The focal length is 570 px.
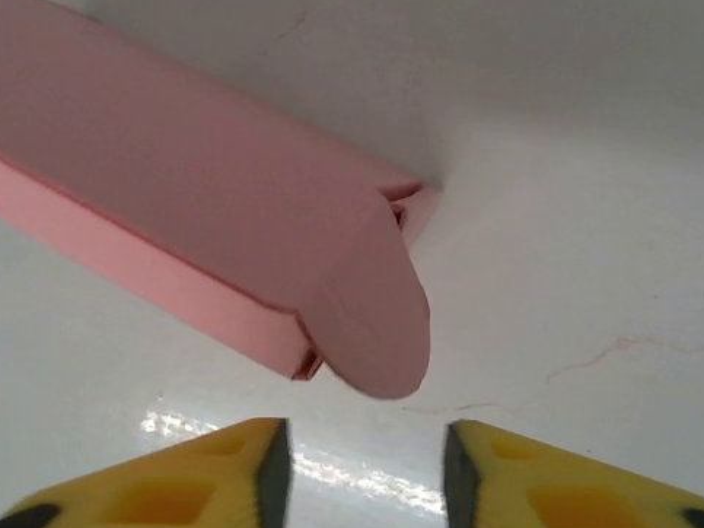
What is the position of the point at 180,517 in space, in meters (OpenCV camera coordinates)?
(-0.022, 0.032, 0.074)

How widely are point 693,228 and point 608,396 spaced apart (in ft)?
0.213

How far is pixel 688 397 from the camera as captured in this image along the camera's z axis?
0.648 ft

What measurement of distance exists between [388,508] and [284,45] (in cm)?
17.9

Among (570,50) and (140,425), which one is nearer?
(570,50)

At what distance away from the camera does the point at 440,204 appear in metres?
0.205

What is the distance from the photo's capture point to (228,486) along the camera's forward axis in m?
0.070

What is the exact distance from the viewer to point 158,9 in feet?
0.707

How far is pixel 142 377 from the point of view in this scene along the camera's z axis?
0.773ft

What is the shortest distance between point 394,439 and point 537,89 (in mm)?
137

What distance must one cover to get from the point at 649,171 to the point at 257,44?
0.481 ft

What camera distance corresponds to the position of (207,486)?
0.071m

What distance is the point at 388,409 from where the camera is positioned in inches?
8.58

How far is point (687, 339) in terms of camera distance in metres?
0.195

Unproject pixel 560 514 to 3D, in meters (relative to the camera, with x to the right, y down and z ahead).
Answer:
(0.026, 0.032, 0.073)

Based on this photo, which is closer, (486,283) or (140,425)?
(486,283)

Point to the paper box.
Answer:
[159,199]
